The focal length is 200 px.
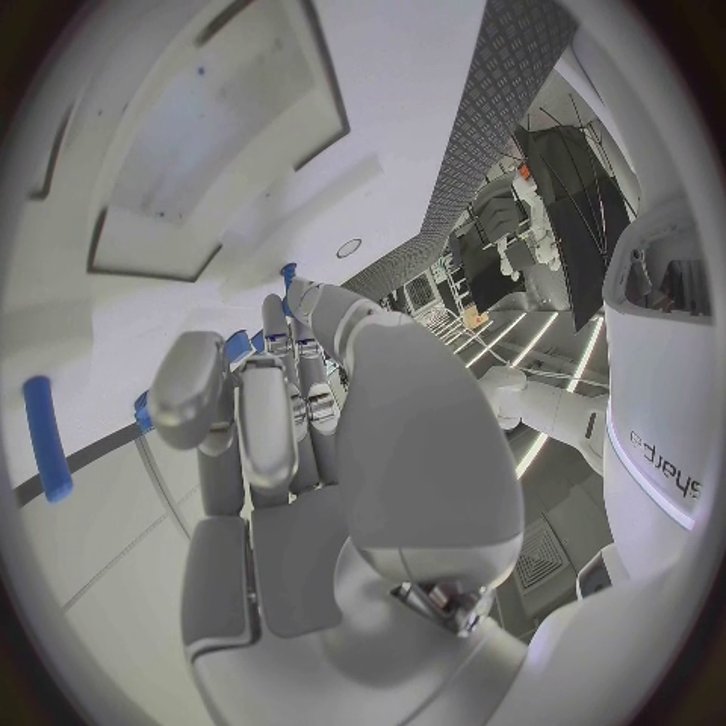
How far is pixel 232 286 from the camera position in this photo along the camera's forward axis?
0.347 ft

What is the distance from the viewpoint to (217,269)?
85mm

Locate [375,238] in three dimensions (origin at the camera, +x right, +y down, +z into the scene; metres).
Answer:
(0.019, -0.091, 0.172)

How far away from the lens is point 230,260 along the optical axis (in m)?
0.086

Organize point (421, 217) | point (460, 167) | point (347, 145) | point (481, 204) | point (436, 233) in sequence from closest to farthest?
1. point (347, 145)
2. point (460, 167)
3. point (421, 217)
4. point (436, 233)
5. point (481, 204)

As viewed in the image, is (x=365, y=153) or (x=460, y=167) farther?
(x=460, y=167)

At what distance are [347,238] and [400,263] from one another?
22.1 centimetres

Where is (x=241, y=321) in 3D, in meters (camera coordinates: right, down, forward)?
(-0.096, -0.027, 0.154)

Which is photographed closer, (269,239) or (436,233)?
(269,239)

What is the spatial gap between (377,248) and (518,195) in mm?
2420

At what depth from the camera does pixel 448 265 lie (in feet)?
9.974

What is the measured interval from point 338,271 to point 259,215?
0.411 ft

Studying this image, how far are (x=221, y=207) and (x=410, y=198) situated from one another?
0.469ft

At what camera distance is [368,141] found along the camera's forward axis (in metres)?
0.069

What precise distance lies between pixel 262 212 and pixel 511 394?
52.3 cm

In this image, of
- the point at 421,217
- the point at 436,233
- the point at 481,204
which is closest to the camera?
the point at 421,217

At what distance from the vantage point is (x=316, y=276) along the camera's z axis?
0.172m

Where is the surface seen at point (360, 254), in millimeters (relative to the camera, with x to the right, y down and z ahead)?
(5, -84, 189)

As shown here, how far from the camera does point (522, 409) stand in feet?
1.257

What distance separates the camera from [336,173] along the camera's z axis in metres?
0.077

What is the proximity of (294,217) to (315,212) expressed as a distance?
0.040 feet

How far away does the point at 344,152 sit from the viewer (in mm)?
69
